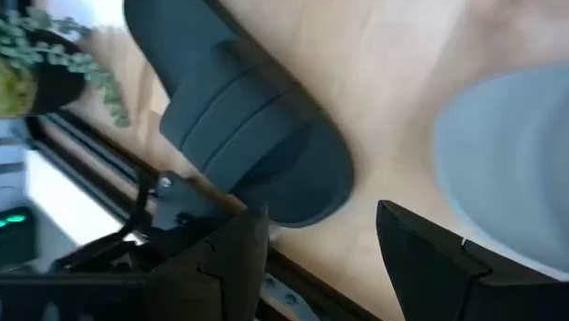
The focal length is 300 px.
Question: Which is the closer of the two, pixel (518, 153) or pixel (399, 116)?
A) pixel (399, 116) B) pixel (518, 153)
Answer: B)

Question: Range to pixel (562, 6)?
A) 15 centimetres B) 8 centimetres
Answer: A)

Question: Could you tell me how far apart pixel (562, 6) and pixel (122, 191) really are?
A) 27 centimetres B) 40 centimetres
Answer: B)

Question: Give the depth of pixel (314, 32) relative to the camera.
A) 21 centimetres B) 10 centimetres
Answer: A)

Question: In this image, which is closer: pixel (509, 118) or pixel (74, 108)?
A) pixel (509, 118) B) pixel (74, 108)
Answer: A)

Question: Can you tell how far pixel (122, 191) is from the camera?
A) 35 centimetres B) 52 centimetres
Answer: A)

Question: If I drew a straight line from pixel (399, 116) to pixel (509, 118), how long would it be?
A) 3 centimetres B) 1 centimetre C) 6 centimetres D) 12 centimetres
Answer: C)

